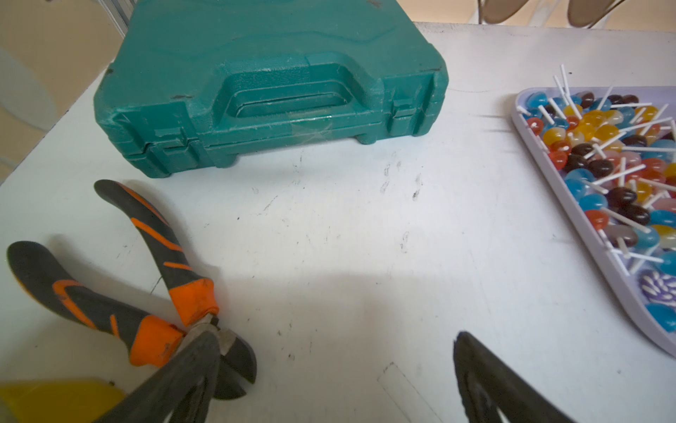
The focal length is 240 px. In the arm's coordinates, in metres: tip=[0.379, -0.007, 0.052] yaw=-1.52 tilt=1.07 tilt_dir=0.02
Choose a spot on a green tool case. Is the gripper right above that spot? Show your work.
Green tool case: at (229, 78)
Where the gripper would land: (334, 355)
Gap right in the image: about -0.076 m
Gap up in the image: about 0.155 m
Image right, in the arm's axes = (cos(yaw), sin(yaw)) = (cos(-1.52), sin(-1.52)) = (0.051, -0.999)
Image up, in the arm's axes = (-sin(yaw), cos(yaw)) = (0.999, 0.051)
Move = gap right * image right + gap up * image up = -0.076 * (0.051, -0.999) + 0.155 * (0.999, 0.051) = (0.151, 0.084) m
New position = tip + move = (0.379, -0.007) + (0.151, 0.084) = (0.530, 0.077) m
Distance to move = sqrt(0.151^2 + 0.084^2) = 0.173 m
Lined up (within 0.02 m)? 0.173 >= 0.02, so no
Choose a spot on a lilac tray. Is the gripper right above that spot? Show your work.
Lilac tray: at (613, 269)
Where the gripper would land: (334, 355)
Gap right in the image: about 0.169 m
Gap up in the image: about 0.040 m
Image right, in the arm's axes = (cos(yaw), sin(yaw)) = (cos(-1.52), sin(-1.52)) = (0.051, -0.999)
Image up, in the arm's axes = (-sin(yaw), cos(yaw)) = (0.999, 0.051)
Move = gap right * image right + gap up * image up = 0.169 * (0.051, -0.999) + 0.040 * (0.999, 0.051) = (0.049, -0.167) m
New position = tip + move = (0.379, -0.007) + (0.049, -0.167) = (0.428, -0.174) m
Distance to move = sqrt(0.049^2 + (-0.167)^2) = 0.174 m
Lined up (within 0.02 m)? 0.174 >= 0.02, so no
